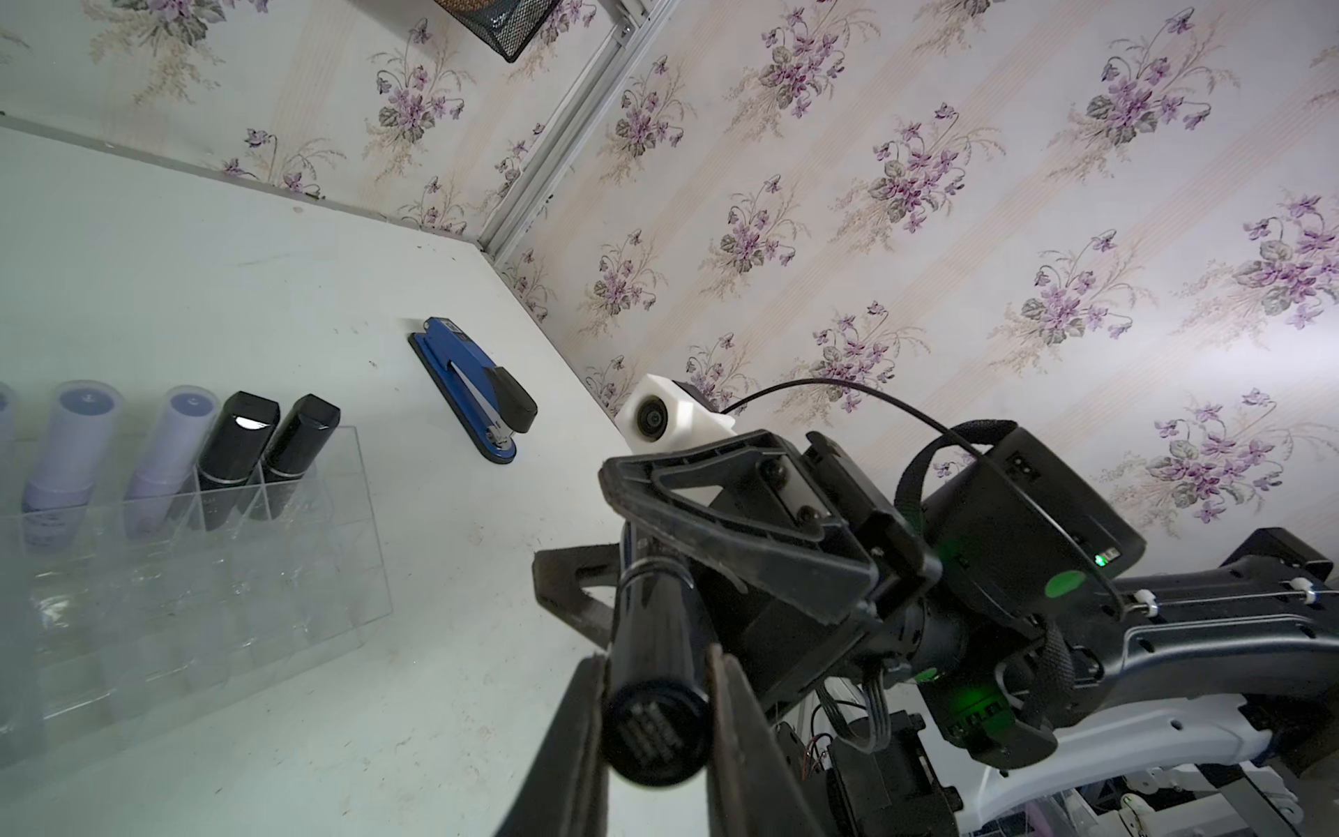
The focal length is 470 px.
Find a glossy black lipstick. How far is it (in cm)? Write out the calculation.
Position in the image: (647, 639)
Edges: (609, 653), (705, 659)
Size in pixels = sqrt((705 - 609)^2 + (659 - 653)^2) = 96 px
Physical size: about 1.7 cm
Distance = focal length * physical size / size in pixels = 470 * 1.7 / 96 = 8.3 cm
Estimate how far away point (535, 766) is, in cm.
6.6
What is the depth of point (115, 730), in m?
0.19
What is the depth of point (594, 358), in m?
0.79
